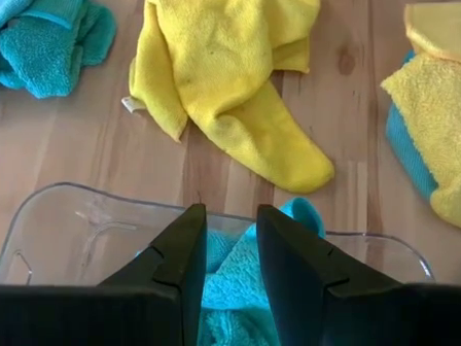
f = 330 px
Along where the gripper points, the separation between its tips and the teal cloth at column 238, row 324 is 3.9 inches.
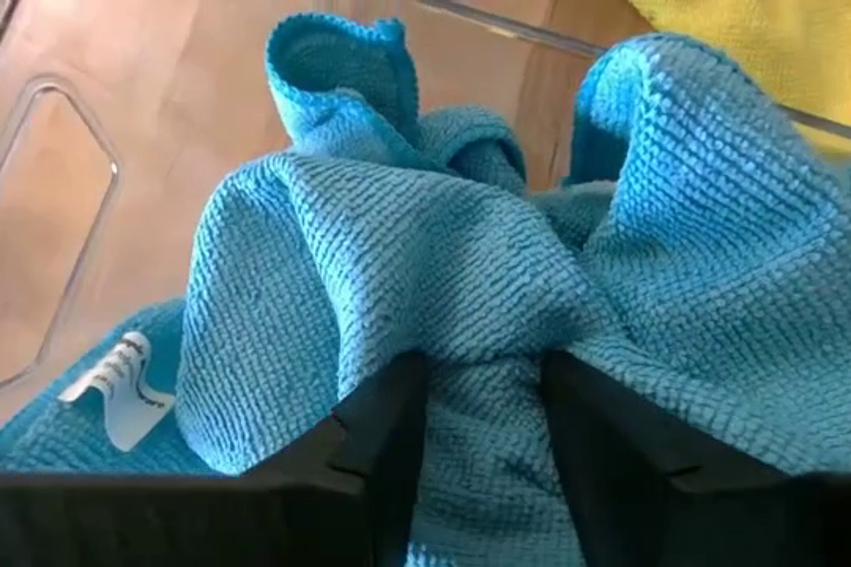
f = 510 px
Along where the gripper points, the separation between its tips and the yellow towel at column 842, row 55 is 3.5 inches.
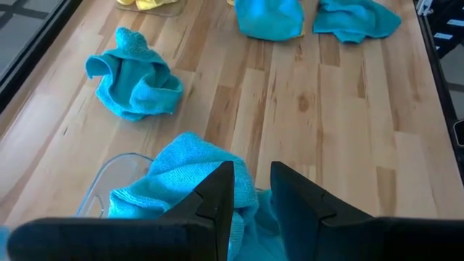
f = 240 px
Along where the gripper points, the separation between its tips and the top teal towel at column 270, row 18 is 15.9 inches.
